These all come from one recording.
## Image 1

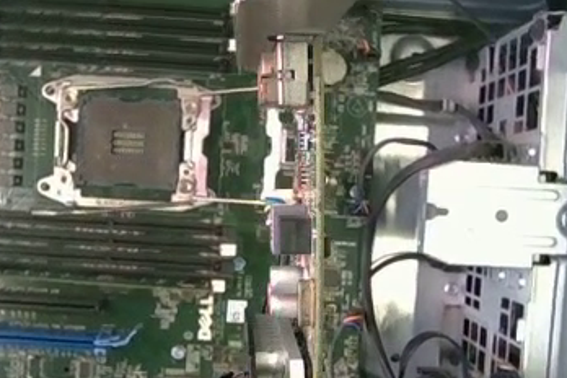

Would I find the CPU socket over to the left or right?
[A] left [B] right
A
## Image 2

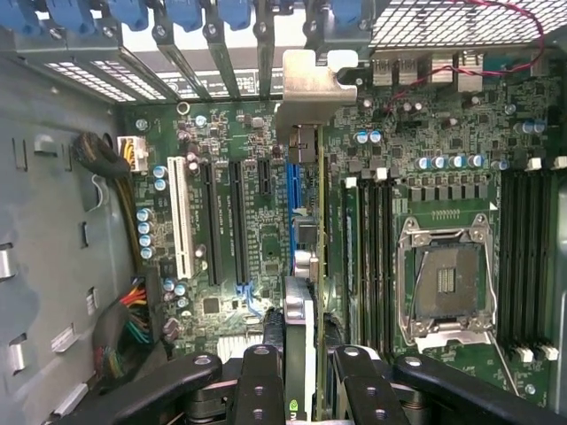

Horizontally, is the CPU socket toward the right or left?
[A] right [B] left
A
